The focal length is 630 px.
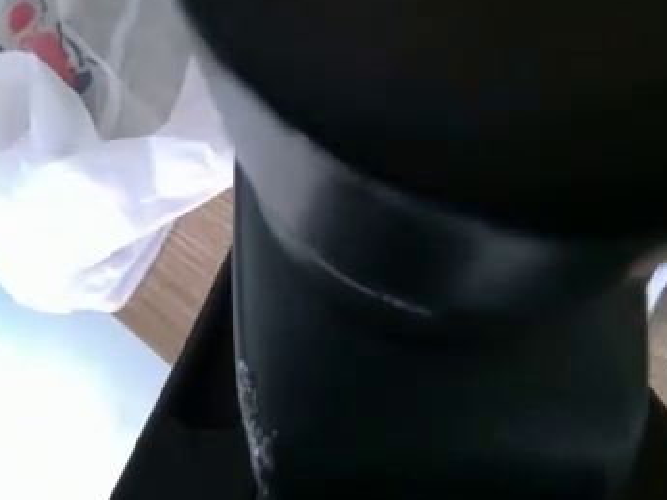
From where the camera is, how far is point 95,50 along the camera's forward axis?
0.29 metres

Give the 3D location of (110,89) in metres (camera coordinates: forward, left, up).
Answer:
(0.284, 0.102, 0.073)

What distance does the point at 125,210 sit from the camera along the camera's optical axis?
222 mm

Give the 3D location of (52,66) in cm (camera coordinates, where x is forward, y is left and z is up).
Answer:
(29.4, 13.3, 8.7)

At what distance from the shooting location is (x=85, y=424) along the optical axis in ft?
4.43

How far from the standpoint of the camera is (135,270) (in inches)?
11.15

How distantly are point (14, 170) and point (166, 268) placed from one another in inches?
2.99

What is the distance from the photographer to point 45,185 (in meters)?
0.22

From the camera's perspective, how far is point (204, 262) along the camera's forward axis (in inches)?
10.53

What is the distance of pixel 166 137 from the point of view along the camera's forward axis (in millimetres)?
225

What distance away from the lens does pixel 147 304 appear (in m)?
0.28

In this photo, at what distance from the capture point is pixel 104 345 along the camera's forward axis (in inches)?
52.14

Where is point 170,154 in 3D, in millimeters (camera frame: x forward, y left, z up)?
(215, 57, 33)
